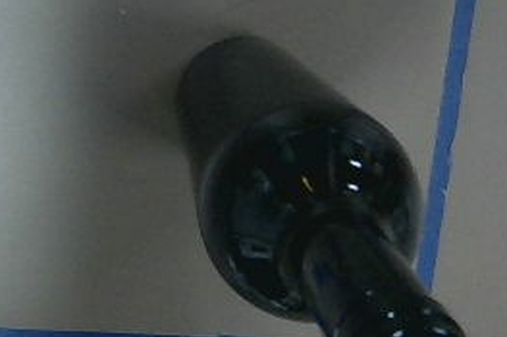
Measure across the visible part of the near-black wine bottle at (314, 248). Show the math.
Physical span ≈ 6.6 cm
Edges: (260, 305), (406, 154)
Span in pixels = sqrt((406 - 260)^2 + (305 - 154)^2) = 210 px
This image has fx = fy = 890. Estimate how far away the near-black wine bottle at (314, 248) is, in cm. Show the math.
Distance from the camera = focal length * physical span / span in pixels = 890 * 6.6 / 210 = 28.0 cm
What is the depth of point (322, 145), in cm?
27.6
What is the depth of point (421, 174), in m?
0.446
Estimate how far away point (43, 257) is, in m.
0.446
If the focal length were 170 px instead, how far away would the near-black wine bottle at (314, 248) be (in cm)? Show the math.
Distance from the camera = focal length * physical span / span in pixels = 170 * 6.6 / 210 = 5.3 cm
